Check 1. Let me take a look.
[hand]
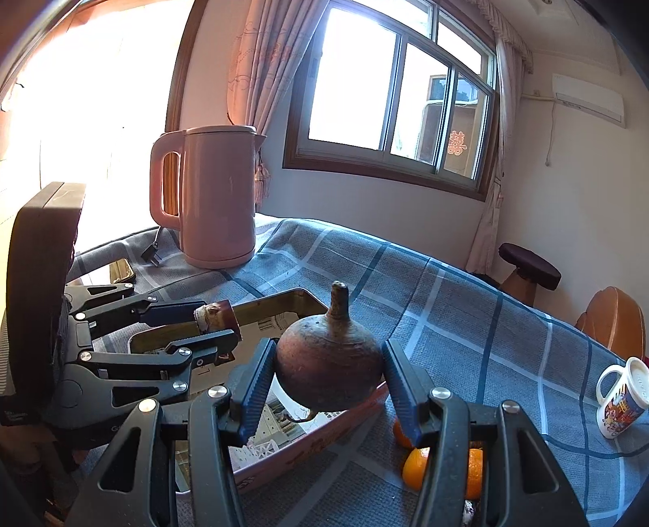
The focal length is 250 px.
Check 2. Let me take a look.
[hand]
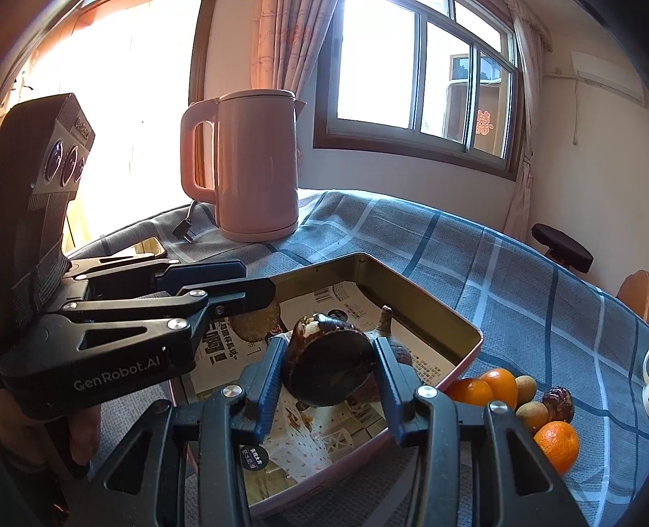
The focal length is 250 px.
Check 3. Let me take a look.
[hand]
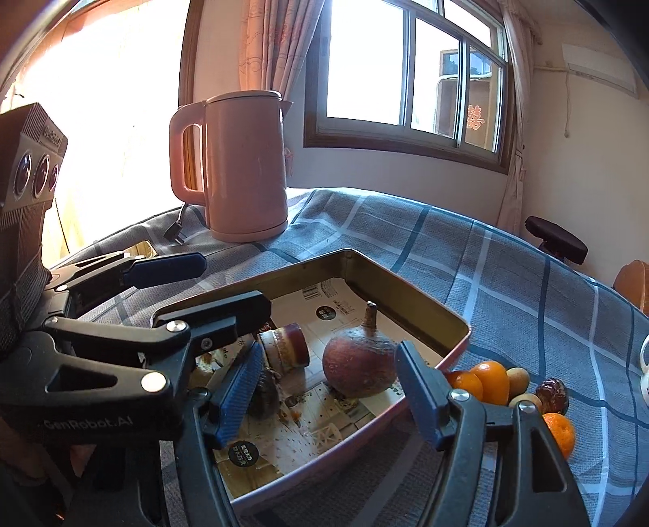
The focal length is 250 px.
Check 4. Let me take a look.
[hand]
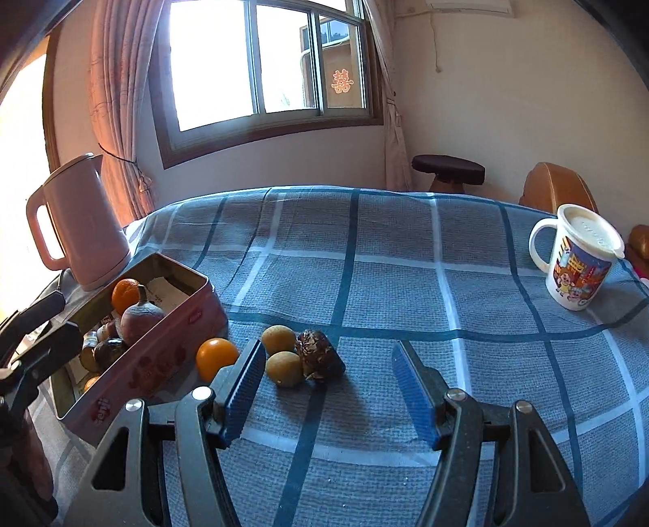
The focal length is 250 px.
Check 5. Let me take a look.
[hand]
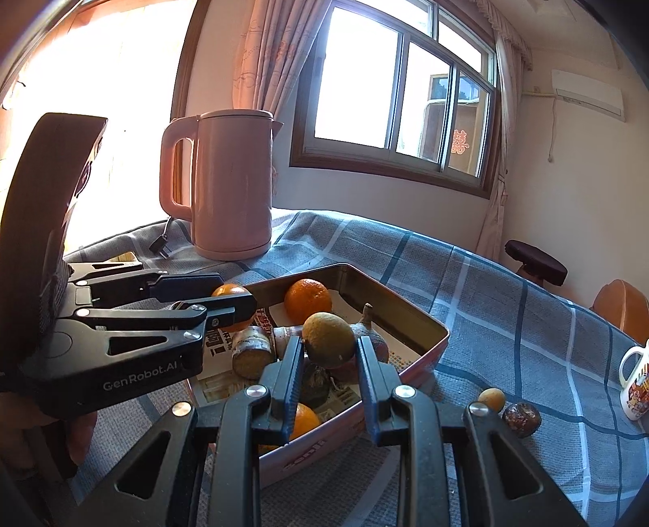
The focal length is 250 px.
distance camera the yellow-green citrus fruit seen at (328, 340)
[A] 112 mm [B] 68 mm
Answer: A
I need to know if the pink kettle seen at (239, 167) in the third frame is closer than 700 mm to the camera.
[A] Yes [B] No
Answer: A
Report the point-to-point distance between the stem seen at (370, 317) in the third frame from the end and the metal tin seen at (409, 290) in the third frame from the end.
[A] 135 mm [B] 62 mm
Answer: B
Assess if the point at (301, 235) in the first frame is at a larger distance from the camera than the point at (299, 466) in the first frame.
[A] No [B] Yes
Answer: B
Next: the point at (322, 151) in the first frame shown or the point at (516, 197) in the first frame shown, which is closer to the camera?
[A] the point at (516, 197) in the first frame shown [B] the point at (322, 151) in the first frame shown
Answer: B
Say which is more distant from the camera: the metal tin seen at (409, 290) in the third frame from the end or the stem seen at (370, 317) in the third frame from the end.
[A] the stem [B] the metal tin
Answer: B
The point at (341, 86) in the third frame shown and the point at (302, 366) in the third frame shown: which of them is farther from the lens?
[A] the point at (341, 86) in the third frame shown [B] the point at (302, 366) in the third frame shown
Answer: A
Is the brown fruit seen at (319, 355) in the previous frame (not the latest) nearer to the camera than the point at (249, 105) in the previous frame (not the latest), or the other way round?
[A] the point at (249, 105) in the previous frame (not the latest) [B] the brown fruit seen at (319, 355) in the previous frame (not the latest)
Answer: B
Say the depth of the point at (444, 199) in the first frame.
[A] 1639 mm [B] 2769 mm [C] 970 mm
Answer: A
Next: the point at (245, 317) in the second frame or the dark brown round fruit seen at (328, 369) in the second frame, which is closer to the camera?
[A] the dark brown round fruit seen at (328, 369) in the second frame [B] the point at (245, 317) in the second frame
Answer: A
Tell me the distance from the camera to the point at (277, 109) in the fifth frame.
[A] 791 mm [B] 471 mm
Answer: A
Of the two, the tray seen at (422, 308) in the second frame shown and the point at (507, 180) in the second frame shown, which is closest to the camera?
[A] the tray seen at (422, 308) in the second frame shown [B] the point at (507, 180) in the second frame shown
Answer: A
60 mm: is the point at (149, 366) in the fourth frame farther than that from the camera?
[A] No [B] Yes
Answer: B
